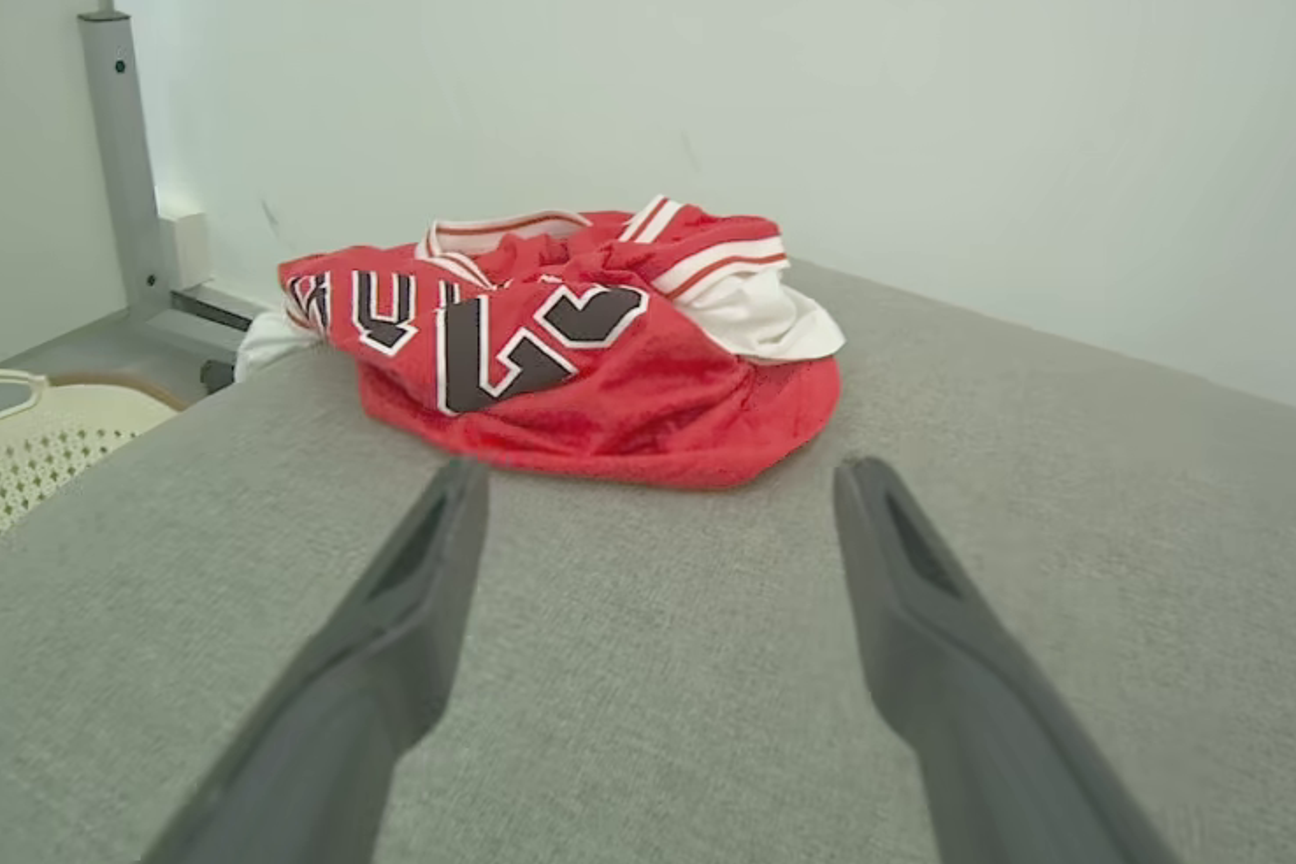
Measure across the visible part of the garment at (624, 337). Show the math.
Physical size: about 24.1 cm
Opposite edges: (282, 298), (830, 361)
Size in the image = sqrt((830 - 282)^2 + (361 - 298)^2) = 552 px
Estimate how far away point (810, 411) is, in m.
0.357
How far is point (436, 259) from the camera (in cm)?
42.8
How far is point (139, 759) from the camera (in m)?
0.236
